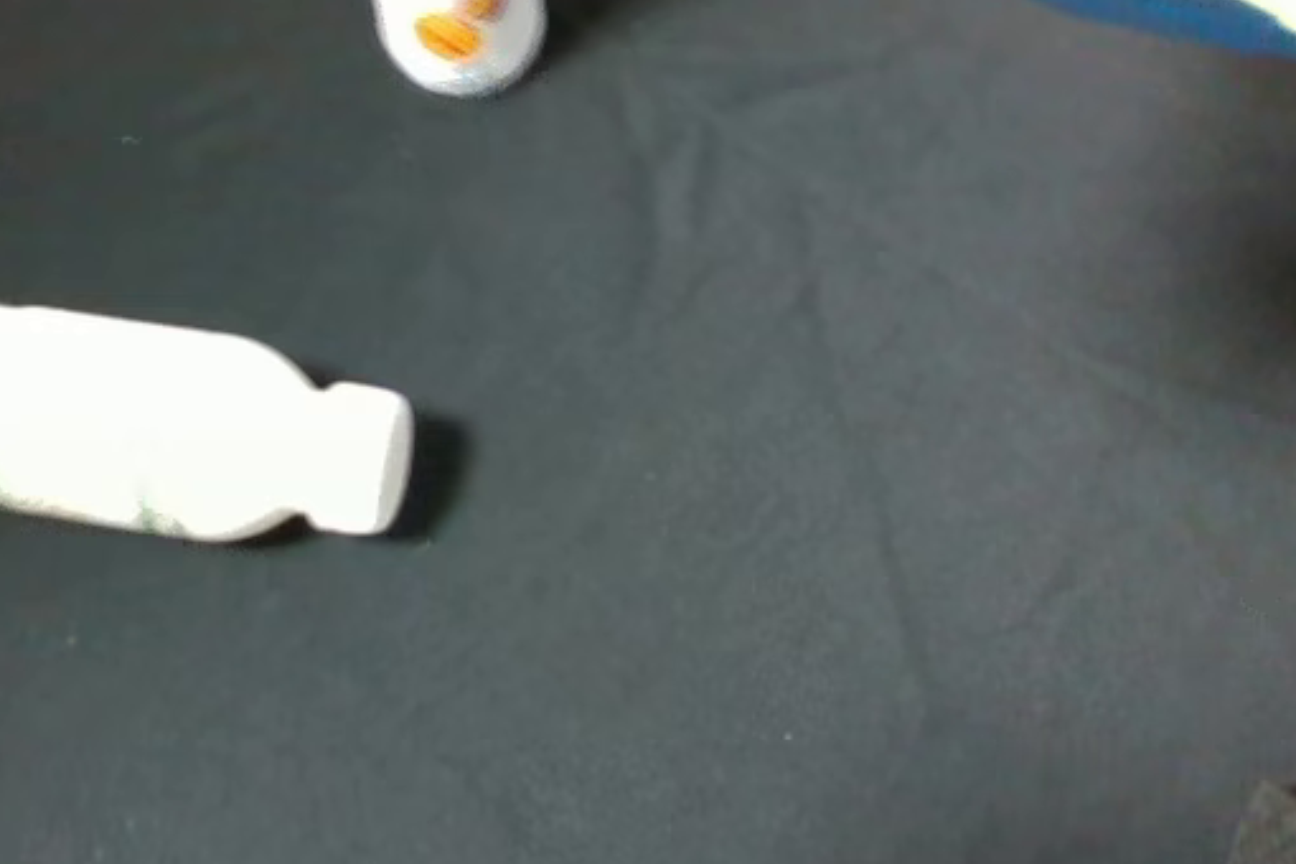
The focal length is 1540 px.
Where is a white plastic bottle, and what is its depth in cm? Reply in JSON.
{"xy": [41, 410], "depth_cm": 41.6}
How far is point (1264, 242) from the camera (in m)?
0.463
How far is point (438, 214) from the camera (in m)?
0.488
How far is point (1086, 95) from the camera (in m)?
0.487
